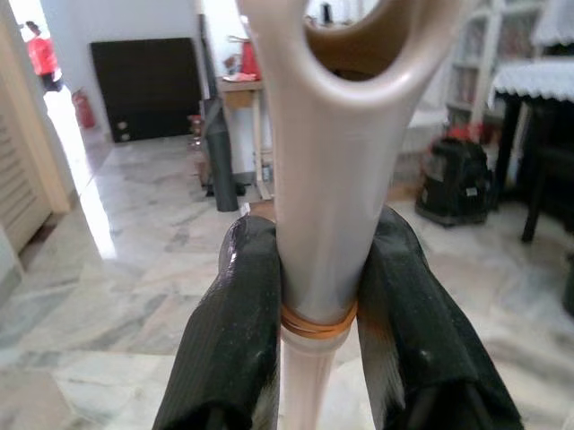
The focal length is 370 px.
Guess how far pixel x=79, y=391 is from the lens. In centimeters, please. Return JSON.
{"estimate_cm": 104.6}
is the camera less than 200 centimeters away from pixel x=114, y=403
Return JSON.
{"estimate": true}
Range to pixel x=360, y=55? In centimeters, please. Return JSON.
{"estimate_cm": 6.8}
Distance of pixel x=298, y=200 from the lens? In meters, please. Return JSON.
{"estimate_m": 0.067}
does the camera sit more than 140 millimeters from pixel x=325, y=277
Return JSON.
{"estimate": false}
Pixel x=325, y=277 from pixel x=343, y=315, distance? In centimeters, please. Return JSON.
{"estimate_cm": 1.8}
